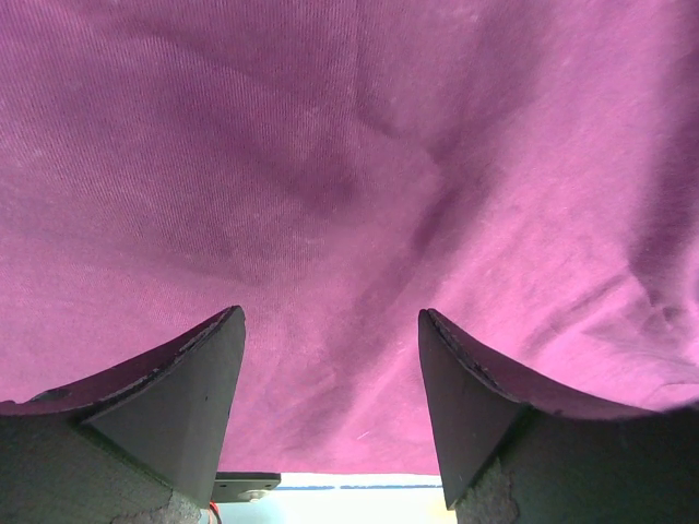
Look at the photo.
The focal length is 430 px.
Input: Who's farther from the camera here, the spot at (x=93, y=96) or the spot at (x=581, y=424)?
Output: The spot at (x=93, y=96)
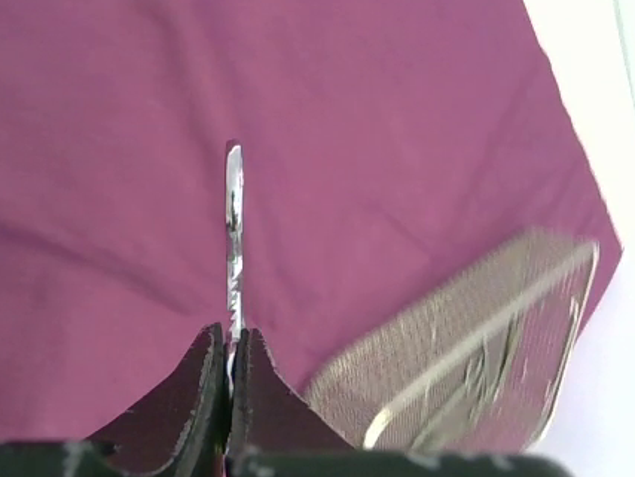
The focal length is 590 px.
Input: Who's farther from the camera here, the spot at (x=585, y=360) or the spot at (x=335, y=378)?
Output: The spot at (x=585, y=360)
